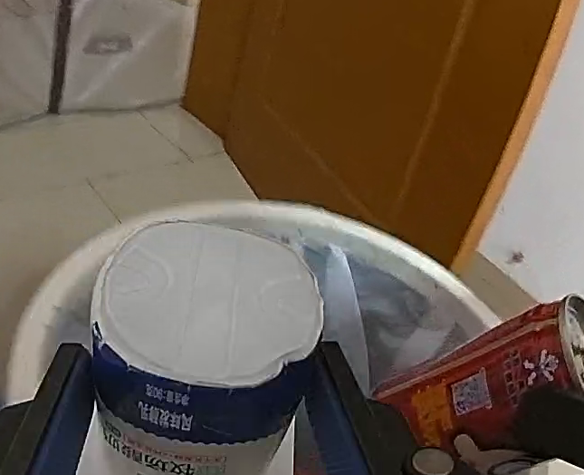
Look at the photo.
From the viewpoint of this photo, point [386, 10] is 83.2 cm away.
From the camera's viewpoint, the closer of point [273, 413] and point [277, 88] is point [273, 413].
The camera sees point [31, 37] at a depth of 116.0 cm.
The distance separating point [31, 37] and point [386, 10] is roughly 84.5 cm.
In this photo, of point [342, 282] and point [25, 168], the more distant one is point [25, 168].
Relative to the camera, point [49, 3] sits at a depth of 113.7 cm.
The 3D distance between point [49, 3] and point [25, 168] comes to 40.1 cm.
